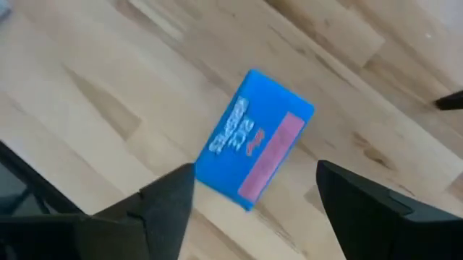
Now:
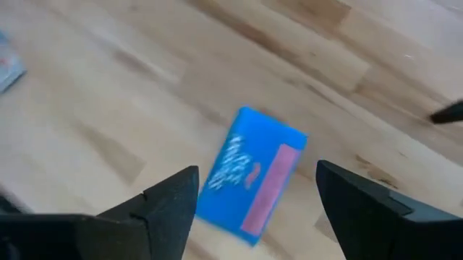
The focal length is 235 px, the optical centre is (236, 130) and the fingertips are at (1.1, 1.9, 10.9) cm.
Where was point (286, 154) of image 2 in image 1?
[290, 123]
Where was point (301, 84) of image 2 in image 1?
[311, 54]
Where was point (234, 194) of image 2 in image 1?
[233, 159]
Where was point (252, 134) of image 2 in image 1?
[259, 100]
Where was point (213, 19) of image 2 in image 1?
out of view
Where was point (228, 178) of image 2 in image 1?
[230, 143]
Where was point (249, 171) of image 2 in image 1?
[251, 137]
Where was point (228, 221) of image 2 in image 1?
[226, 185]
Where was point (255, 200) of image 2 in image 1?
[254, 167]
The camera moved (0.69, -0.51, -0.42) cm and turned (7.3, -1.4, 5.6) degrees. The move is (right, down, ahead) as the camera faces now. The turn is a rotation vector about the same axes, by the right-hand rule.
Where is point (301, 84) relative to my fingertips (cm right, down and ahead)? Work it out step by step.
In image 1: (311, 54)
Lens distortion: small
Without the rotation = (311, 54) rotated by (-7.3, 1.4, -5.6) degrees = (309, 78)
Disparity in x = 309 − 301 = 8 px, too small to triangulate
Estimated depth ≈ 25.3 cm
Right of the camera = (x − centre x) × depth ÷ focal length = (301 − 236) × 25.3 ÷ 235 = 7.0 cm
Down from the camera = (y − centre y) × depth ÷ focal length = (84 − 130) × 25.3 ÷ 235 = -5.0 cm
Offset = (right, down, depth) − fingertips = (7.0, -5.0, 25.3) − (1.1, 1.9, 10.9) = (5.9, -6.9, 14.4) cm
If I closed now, would that point be between the fingertips? no
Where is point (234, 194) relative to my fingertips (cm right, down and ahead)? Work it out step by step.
In image 1: (233, 159)
Lens distortion: small
Without the rotation = (233, 159) rotated by (-7.3, 1.4, -5.6) degrees = (243, 190)
Disparity in x = 243 − 234 = 9 px, too small to triangulate
Estimated depth ≈ 13.2 cm
Right of the camera = (x − centre x) × depth ÷ focal length = (234 − 236) × 13.2 ÷ 235 = -0.1 cm
Down from the camera = (y − centre y) × depth ÷ focal length = (194 − 130) × 13.2 ÷ 235 = 3.6 cm
Offset = (right, down, depth) − fingertips = (-0.1, 3.6, 13.2) − (1.1, 1.9, 10.9) = (-1.2, 1.7, 2.3) cm
If I closed now, would that point be between the fingertips? no
